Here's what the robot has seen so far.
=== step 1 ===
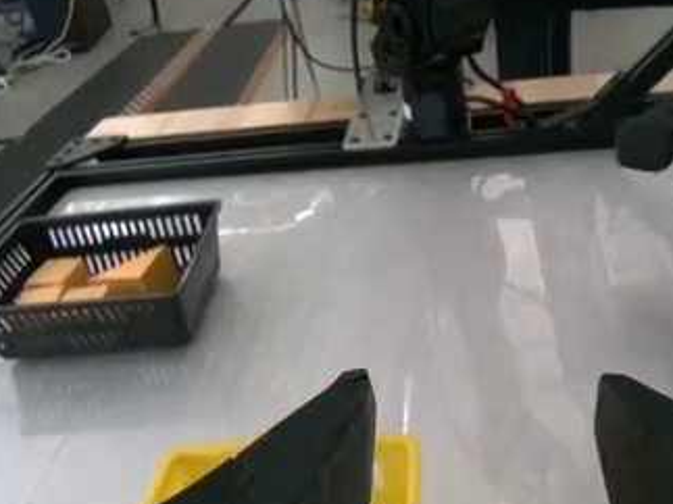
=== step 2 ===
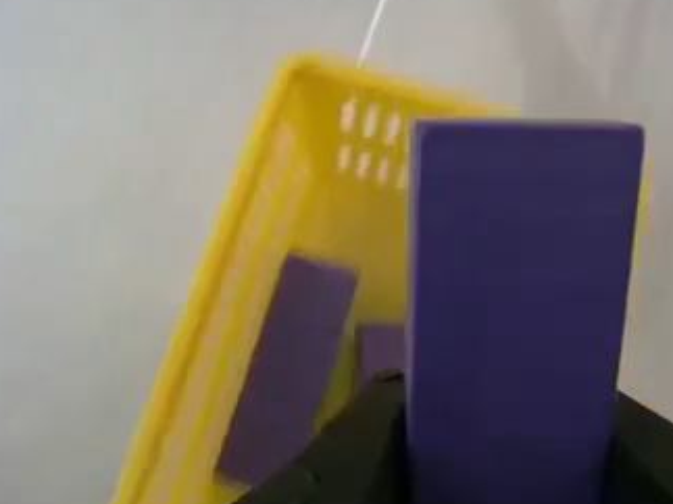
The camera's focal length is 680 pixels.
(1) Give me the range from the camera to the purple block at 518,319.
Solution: 0.071m
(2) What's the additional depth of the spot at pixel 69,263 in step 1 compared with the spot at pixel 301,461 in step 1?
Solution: 0.478m
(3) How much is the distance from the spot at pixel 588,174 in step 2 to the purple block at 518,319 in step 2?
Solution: 0.017m
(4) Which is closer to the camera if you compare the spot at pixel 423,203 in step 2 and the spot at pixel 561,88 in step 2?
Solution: the spot at pixel 423,203 in step 2
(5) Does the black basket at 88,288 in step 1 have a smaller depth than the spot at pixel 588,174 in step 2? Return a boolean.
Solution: false
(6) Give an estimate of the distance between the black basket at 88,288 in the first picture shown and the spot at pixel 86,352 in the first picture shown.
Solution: 0.049m
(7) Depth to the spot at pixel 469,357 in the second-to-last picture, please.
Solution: 0.425m
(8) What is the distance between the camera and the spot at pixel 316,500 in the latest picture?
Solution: 0.064m
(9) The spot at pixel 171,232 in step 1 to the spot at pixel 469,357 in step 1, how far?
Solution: 0.266m
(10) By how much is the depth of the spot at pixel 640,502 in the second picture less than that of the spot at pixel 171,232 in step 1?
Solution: 0.492m
